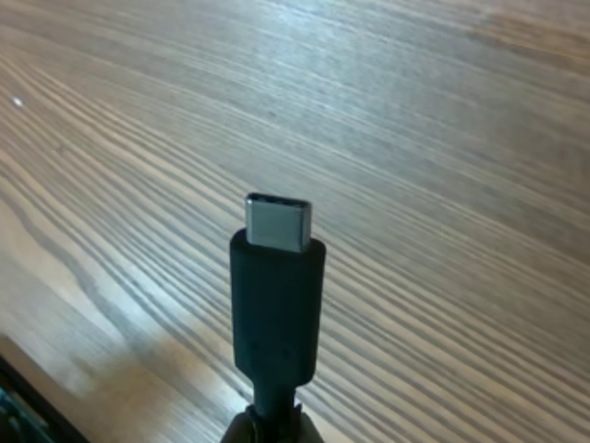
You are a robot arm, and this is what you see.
The surface at (323, 73) — depth in cm? Approx. 32 cm
How much distance separates the camera from the surface at (158, 161) in cm? Approx. 37 cm
Which is more close to camera, the surface at (546, 73) or the surface at (359, 403)? The surface at (546, 73)
The surface at (501, 388) — depth in cm? Approx. 27 cm
Range to the surface at (536, 359) in cm? Approx. 26 cm
distance from camera to the surface at (398, 65) in cm? Approx. 30 cm
